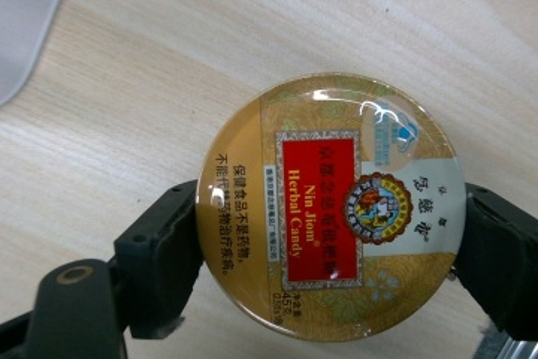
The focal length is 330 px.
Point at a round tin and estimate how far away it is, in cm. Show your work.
Location: (331, 204)
Edges: (198, 207), (464, 207)
Size in pixels = 464 - 198 = 266 px
Physical size ≈ 5.9 cm
Distance = focal length * physical size / size in pixels = 330 * 5.9 / 266 = 7.3 cm
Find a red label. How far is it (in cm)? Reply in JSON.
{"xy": [317, 174], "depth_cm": 7.0}
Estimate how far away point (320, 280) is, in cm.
8.3
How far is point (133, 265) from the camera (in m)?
0.063
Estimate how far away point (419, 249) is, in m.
0.078
